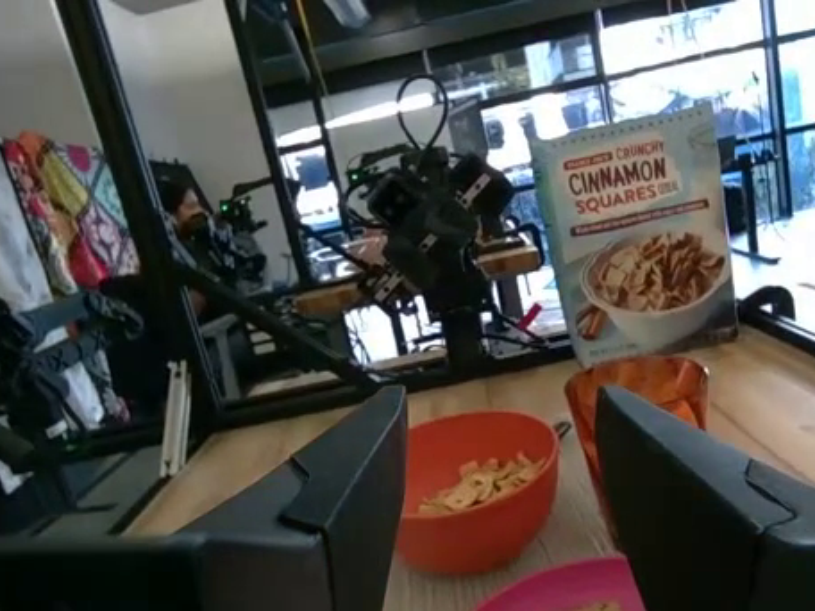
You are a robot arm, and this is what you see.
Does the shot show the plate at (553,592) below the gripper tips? Yes
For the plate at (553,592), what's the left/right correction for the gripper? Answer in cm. 4.4 to the right
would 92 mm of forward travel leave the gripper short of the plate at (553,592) Yes
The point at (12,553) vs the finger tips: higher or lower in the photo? Lower
